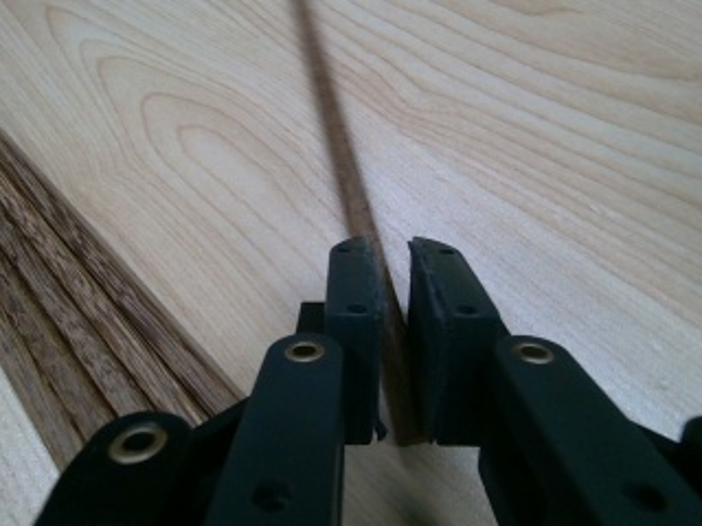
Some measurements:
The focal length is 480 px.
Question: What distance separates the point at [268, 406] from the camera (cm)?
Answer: 6.0

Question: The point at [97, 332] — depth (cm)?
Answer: 11.2

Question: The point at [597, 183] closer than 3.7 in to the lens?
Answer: No

